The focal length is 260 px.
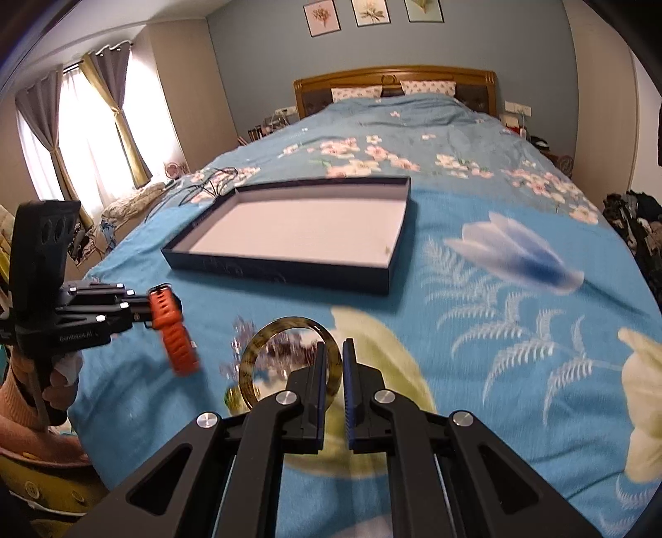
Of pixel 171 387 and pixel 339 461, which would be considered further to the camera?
pixel 171 387

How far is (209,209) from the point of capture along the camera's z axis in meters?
0.363

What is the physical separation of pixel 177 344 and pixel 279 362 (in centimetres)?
7.4

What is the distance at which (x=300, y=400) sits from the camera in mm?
78

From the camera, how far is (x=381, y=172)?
0.561 metres

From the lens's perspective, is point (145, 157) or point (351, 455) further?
point (145, 157)

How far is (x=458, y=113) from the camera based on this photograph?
1.252 metres

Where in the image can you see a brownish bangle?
(261, 340)

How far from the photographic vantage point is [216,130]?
7.307 feet

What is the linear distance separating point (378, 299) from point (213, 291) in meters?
0.171

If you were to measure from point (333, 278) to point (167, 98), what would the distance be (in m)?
2.745

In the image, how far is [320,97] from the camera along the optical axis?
72.52 inches

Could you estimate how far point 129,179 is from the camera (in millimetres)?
1799

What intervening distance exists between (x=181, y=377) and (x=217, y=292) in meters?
0.100

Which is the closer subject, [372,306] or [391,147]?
[372,306]

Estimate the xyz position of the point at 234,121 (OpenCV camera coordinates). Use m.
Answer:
(-1.166, -1.960, 2.394)

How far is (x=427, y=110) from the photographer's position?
1317mm

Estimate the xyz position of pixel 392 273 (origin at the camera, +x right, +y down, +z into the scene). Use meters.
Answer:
(0.050, -0.011, 0.210)
